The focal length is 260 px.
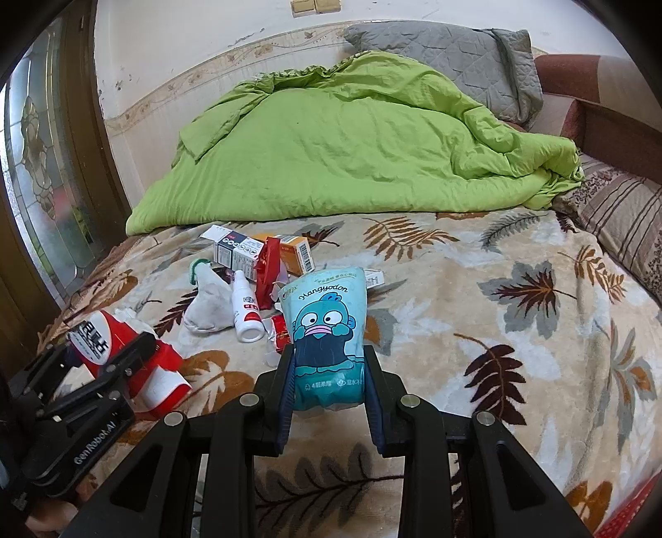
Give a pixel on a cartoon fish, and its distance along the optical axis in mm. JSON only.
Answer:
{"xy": [326, 331], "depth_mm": 108}

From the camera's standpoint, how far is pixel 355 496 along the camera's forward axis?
0.395 feet

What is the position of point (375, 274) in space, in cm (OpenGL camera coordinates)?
(5.0, 1.2, -26.2)

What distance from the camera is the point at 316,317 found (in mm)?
114

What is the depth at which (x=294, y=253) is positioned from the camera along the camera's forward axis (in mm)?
306

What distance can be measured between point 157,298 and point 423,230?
431mm

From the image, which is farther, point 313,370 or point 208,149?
point 208,149

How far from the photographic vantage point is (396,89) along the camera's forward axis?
19.70 inches

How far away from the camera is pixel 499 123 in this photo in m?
0.424

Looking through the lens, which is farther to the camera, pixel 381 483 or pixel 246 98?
pixel 246 98

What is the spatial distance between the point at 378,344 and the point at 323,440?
0.100 metres

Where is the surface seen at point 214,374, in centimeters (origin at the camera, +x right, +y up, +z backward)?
(-11.0, -8.7, -22.2)

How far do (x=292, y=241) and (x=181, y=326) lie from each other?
0.182 meters

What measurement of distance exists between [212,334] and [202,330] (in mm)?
15

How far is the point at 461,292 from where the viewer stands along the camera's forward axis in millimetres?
259

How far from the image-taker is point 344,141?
51.1cm

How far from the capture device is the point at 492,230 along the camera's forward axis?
36.0 centimetres

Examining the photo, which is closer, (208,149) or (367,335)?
(367,335)

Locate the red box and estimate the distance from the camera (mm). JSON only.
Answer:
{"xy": [118, 332], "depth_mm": 127}
